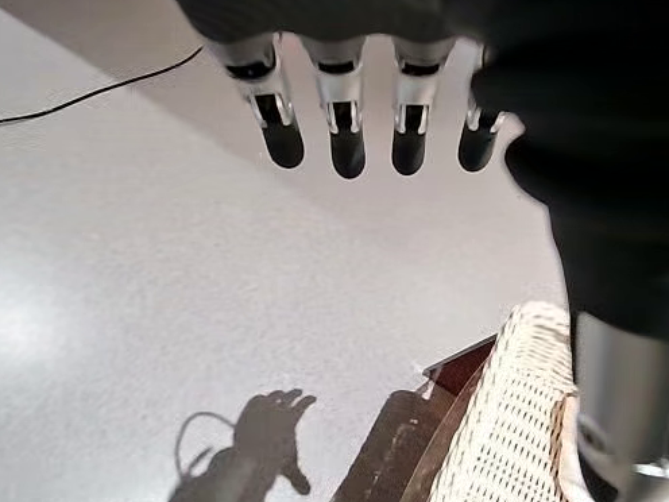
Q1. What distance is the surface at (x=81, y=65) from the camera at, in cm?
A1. About 85.3 centimetres.

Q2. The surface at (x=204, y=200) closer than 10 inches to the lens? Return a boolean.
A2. False

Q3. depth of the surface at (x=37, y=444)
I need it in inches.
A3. About 19.2 inches.

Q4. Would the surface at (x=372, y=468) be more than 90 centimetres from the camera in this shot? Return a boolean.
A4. False

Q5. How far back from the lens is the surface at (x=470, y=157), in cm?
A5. About 17.7 centimetres.

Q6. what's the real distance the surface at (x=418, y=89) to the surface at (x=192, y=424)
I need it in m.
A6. About 0.504 metres.

